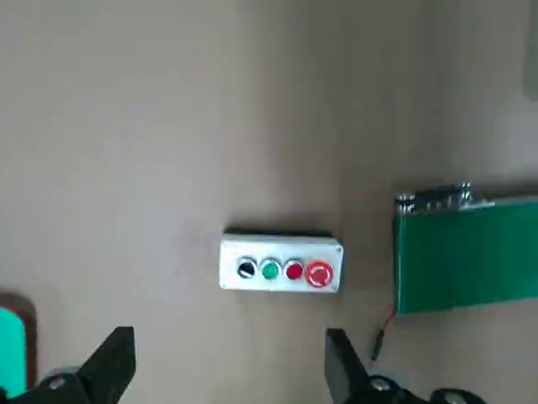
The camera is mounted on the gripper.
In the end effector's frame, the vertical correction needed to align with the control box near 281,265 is 5 centimeters down.
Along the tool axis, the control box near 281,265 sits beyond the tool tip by 33 centimeters.
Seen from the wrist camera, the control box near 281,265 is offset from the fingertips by 4 centimeters to the right.
